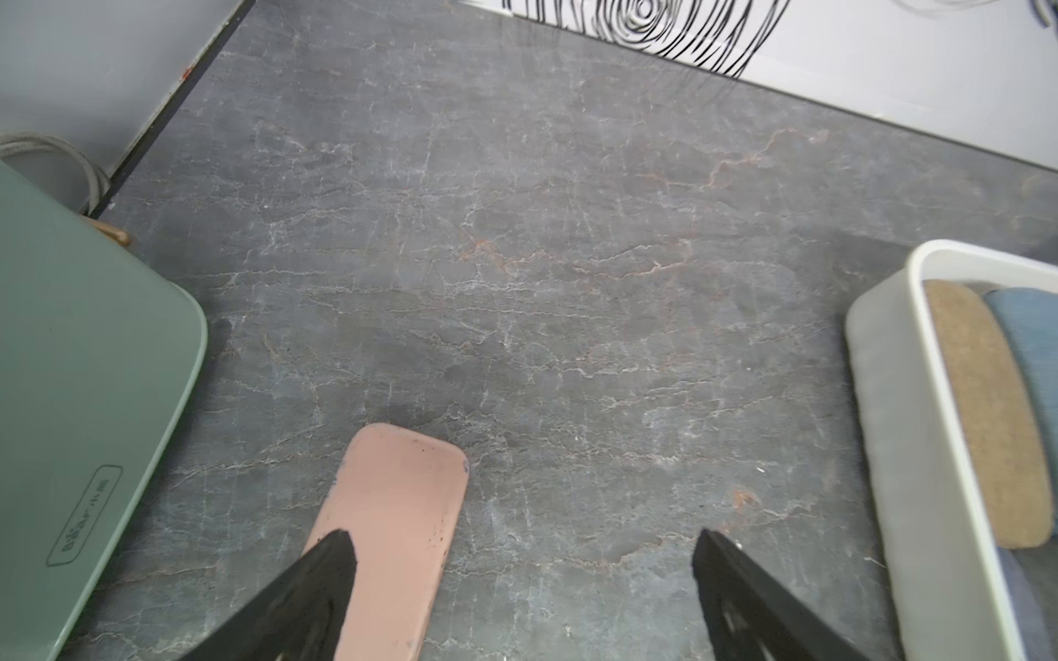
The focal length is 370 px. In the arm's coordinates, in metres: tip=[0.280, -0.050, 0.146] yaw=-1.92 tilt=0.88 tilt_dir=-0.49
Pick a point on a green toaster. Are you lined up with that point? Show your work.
Green toaster: at (86, 400)
Spot straight below the gripper: (486, 518)
Error right in the picture ~ -0.180 m
Error up in the picture ~ 0.047 m
Picture right, in the arm's axes = (cos(yaw), sin(yaw)) = (cos(-1.92), sin(-1.92)) = (-0.342, -0.940)
Picture up, in the arm's axes = (-sin(yaw), cos(yaw)) = (0.940, -0.342)
Move = error right * picture right + error up * picture up = -0.180 * (-0.342, -0.940) + 0.047 * (0.940, -0.342) = (0.106, 0.153) m
Target = tip + move = (0.280, -0.050) + (0.106, 0.153) = (0.386, 0.103) m
Distance to move = sqrt(0.106**2 + 0.153**2) = 0.186 m
Lined up (within 0.02 m)? 0.186 >= 0.02, so no
